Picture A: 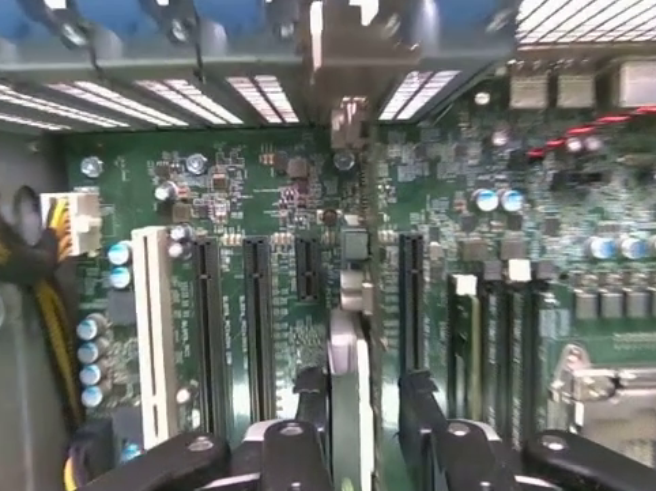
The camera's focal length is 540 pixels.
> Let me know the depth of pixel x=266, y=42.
4.1 inches
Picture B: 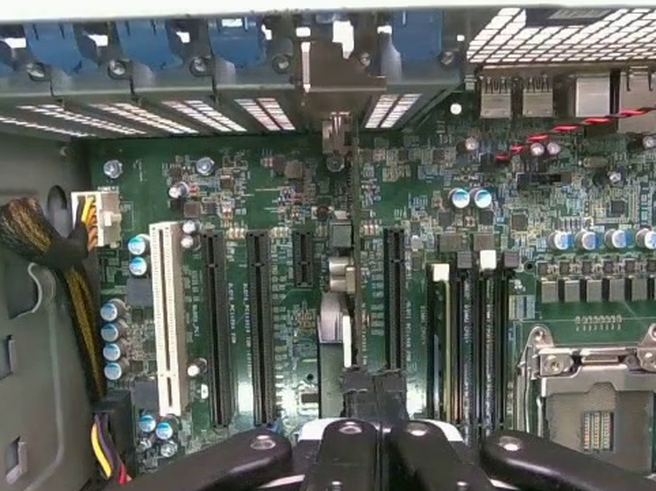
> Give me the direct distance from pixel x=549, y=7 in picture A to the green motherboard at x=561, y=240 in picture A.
4.1 inches
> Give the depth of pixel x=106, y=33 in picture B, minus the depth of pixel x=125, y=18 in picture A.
1.3 inches
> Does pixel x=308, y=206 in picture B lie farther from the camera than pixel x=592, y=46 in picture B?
Yes
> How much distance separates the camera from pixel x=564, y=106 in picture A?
7.6 inches
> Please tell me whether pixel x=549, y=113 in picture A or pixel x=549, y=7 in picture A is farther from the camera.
Pixel x=549, y=113 in picture A
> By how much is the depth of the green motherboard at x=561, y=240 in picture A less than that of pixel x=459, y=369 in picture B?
1.3 inches
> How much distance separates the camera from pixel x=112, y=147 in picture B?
9.5 inches
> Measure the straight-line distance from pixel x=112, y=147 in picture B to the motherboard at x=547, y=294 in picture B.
8.2 inches
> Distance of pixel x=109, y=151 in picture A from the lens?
8.4 inches
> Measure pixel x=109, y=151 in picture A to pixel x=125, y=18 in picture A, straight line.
5.1 inches
